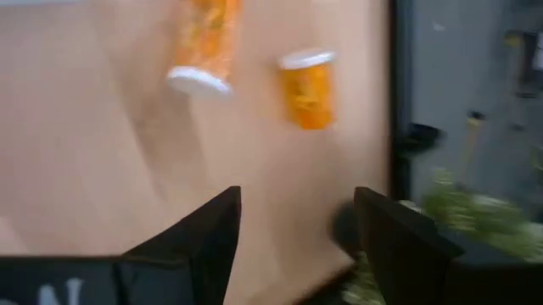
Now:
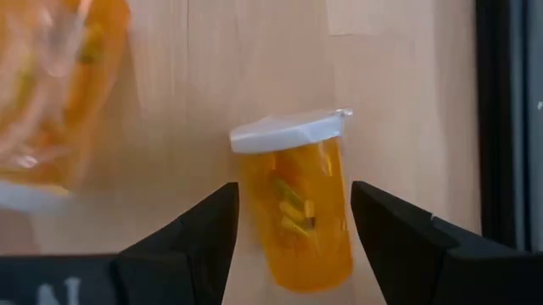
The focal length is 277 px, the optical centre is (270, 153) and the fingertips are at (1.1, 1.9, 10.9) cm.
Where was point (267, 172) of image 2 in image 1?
[299, 79]
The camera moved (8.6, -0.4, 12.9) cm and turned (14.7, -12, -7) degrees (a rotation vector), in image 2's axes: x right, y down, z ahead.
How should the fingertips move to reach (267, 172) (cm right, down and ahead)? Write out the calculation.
Match in image 1: (299, 79)
Lens distortion: small
Corrected for the turn = (299, 79) rotated by (-14.7, 12, 7) degrees = (363, 158)
Disparity in x = 363 − 267 = 96 px
Pixels from centre = 363 − 270 = 93 px
Depth = (focal length × move right − pixels from centre × move ahead) / disparity = (277 × 8.6 − 93 × 12.9) / 96 = (2382.2 − 1199.7) / 96 = 1182.5 / 96 = 12.3 cm
Right of the camera = (x − centre x) × depth / focal length = (267 − 270) × 12.3 / 277 = -0.1 cm
Down from the camera = (y − centre y) × depth / focal length = (172 − 153) × 12.3 / 277 = 0.8 cm
From the fingertips = (right, down, depth) − fingertips = (-0.1, 0.8, 12.3) − (1.1, 1.9, 10.9) = (-1.2, -1.1, 1.4) cm
Would closing now pinch that exact spot? no
